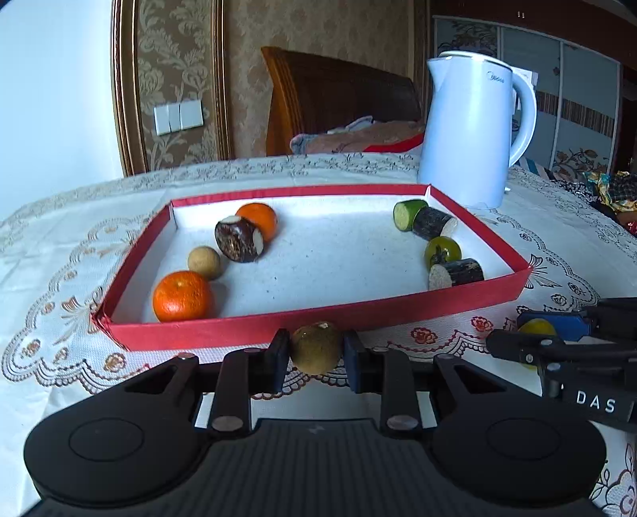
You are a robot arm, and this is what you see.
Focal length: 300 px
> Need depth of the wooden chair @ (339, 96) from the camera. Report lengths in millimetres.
1343
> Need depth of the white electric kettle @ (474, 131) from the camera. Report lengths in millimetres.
347
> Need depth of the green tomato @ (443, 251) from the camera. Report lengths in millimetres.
223
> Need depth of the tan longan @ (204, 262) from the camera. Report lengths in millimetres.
223
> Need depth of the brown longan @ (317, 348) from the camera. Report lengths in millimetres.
136
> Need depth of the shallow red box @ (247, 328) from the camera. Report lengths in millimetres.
167
